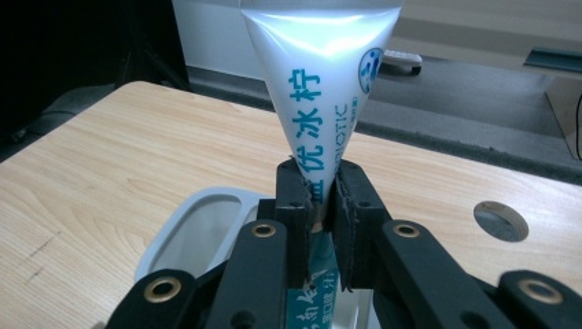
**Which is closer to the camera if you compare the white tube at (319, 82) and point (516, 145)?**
The white tube at (319, 82), it seems.

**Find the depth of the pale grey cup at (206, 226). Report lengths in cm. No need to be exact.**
Close to 19 cm.

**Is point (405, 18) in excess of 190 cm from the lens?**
No

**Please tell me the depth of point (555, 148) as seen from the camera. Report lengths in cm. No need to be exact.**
126 cm, roughly.

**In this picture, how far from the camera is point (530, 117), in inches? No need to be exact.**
56 in from the camera.

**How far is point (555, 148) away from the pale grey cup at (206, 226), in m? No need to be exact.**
The distance is about 1.59 m.

